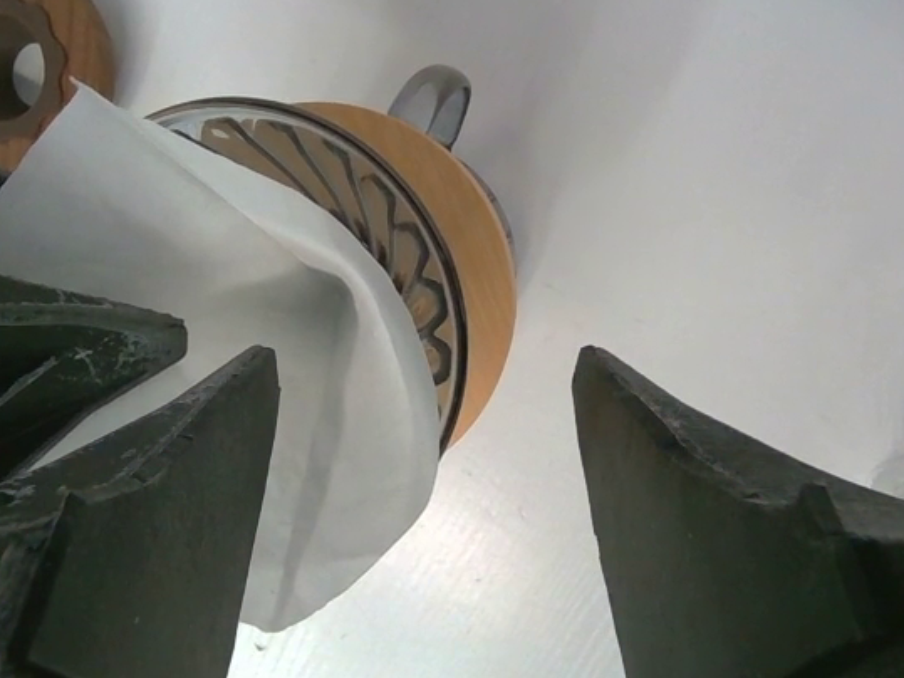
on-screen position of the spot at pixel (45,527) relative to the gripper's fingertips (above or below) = below
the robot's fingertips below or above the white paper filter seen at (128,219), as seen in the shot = below
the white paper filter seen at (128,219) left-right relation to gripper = left
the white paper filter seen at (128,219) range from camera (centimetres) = 16
